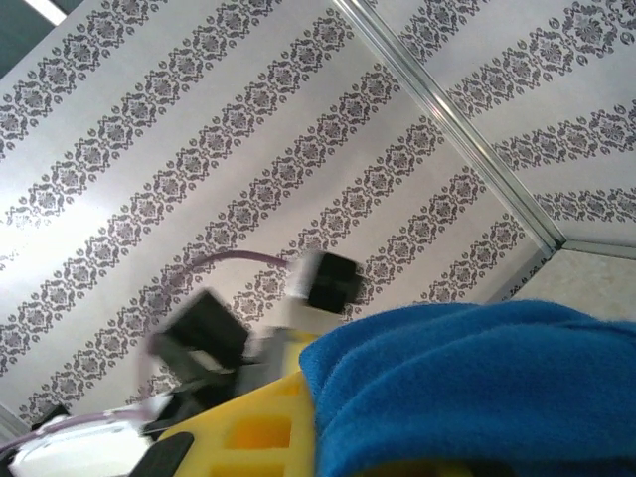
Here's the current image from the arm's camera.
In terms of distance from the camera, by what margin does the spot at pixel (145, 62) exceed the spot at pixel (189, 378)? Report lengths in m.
Approximately 0.389 m.

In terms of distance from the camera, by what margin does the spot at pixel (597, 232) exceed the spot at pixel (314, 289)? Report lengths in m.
Approximately 0.411 m.

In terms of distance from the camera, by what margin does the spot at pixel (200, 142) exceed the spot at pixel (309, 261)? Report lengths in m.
Approximately 0.447 m.

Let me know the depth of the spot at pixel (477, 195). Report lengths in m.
Approximately 0.803 m.

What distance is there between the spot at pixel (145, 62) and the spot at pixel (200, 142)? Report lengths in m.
Approximately 0.171 m.

